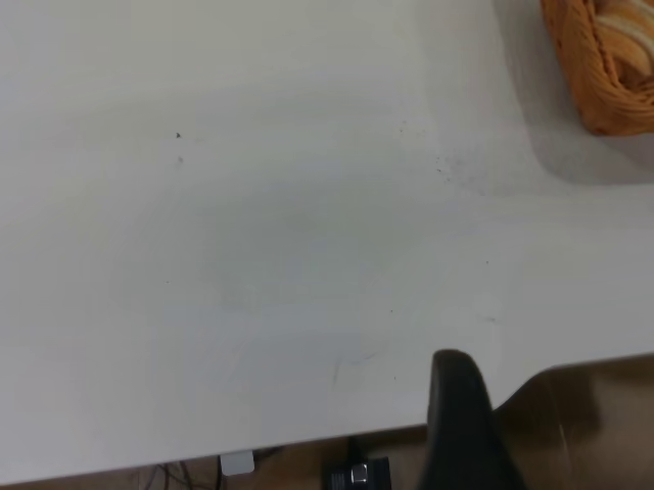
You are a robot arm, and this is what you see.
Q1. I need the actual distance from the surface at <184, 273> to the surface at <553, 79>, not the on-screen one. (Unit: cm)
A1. Approx. 31 centimetres

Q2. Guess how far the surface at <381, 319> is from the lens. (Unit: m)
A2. Approx. 0.43 metres

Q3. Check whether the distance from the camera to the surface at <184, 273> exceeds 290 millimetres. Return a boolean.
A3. True

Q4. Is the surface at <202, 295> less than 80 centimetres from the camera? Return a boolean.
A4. True

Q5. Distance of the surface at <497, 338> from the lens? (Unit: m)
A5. Approx. 0.42 metres

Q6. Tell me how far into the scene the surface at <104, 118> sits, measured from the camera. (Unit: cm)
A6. Approx. 48 centimetres

